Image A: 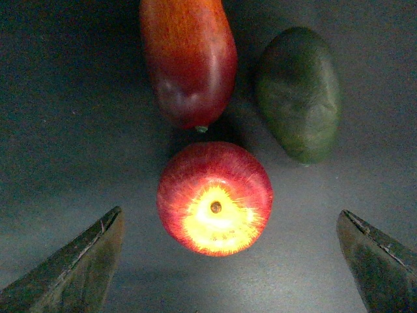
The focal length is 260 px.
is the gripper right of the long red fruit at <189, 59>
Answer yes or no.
Yes.
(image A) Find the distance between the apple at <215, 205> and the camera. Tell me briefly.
About 151 mm.
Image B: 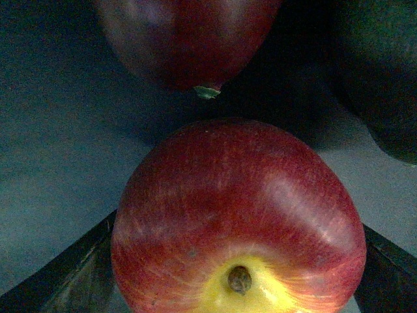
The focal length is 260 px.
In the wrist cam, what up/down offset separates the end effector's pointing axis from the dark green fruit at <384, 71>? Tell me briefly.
55 mm up in the wrist view.
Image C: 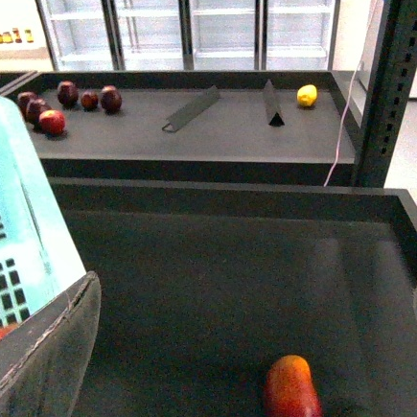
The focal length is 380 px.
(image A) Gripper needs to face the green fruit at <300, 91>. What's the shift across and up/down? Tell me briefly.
Just 49 mm right and 25 mm up.
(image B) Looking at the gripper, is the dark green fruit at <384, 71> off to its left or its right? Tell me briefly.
Hmm, right.
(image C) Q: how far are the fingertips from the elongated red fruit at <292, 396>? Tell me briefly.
My estimate: 409 mm.
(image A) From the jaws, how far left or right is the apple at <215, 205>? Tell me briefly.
Best guess: 4 mm left.
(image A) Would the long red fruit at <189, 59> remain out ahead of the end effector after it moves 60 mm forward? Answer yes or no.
Yes.
